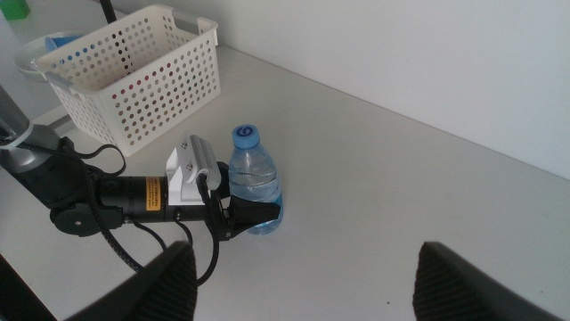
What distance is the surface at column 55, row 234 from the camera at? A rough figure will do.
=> About 59 centimetres
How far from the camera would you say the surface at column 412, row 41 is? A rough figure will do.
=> About 65 centimetres
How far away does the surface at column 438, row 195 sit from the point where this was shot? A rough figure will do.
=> About 61 centimetres
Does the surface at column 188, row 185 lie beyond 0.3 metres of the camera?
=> Yes
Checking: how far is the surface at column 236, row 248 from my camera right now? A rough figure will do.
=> About 56 centimetres
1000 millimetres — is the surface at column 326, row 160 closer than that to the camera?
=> Yes
